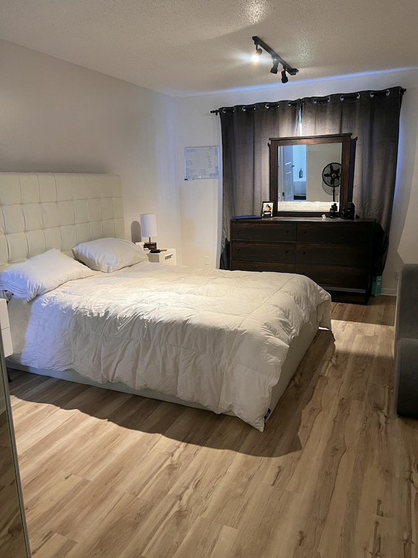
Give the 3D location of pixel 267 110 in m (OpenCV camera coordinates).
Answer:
(0.71, -2.04, 5.02)

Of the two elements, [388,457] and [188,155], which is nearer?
[388,457]

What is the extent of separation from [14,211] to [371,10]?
114 inches

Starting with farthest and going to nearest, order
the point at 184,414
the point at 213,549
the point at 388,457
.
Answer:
the point at 184,414 > the point at 388,457 > the point at 213,549

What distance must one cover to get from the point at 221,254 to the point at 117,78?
2.44 meters

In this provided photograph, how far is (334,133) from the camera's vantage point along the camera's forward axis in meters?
4.76

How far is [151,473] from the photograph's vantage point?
2.06m

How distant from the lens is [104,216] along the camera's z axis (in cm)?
415

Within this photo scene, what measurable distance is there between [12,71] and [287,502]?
350 centimetres

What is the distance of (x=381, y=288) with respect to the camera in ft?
16.4

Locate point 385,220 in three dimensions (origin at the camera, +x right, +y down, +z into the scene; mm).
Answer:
(2000, -668, 4699)

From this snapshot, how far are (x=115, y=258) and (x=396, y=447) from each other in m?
2.69

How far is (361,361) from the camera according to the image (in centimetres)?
324

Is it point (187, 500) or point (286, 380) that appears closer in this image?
point (187, 500)

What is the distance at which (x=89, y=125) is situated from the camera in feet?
13.4

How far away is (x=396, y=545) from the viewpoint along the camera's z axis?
5.31 ft

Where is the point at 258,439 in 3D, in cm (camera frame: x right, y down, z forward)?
(28, 89, 230)

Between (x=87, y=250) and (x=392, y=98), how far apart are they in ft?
11.7

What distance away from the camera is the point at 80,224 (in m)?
3.86

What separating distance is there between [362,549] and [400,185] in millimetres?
4032

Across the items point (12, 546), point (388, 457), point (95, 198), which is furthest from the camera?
point (95, 198)

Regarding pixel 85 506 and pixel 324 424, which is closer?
pixel 85 506

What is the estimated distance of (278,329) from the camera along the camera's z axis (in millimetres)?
2469
